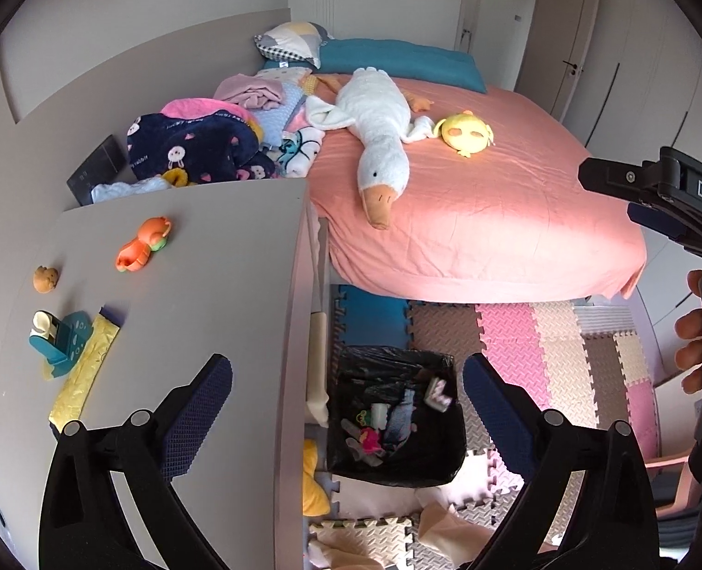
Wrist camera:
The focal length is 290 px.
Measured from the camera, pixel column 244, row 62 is 103.6 centimetres away.
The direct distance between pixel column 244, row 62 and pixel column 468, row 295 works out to 150.9 centimetres.
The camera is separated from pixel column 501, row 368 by 93.3 centimetres.
